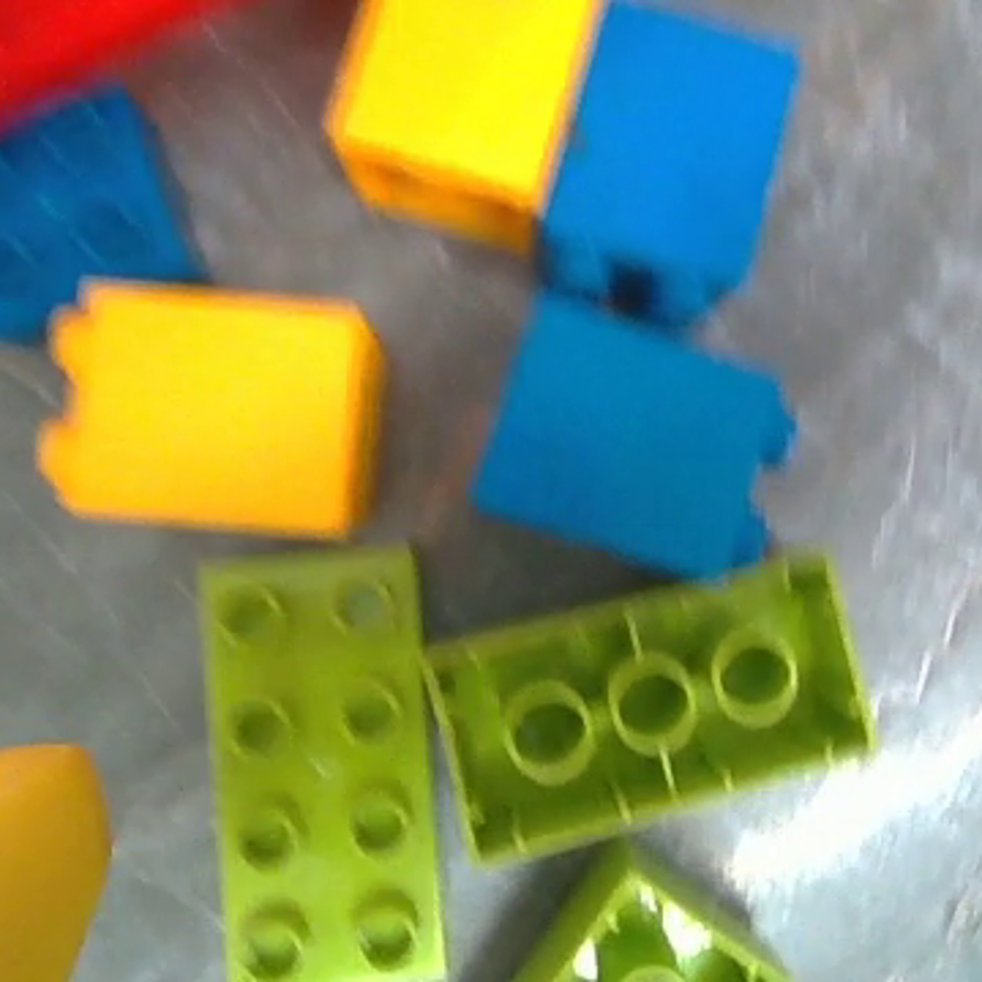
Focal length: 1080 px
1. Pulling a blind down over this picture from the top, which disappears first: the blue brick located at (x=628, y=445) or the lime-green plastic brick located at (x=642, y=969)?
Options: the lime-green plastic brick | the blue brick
the blue brick
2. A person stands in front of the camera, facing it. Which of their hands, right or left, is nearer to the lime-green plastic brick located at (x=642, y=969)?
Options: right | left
left
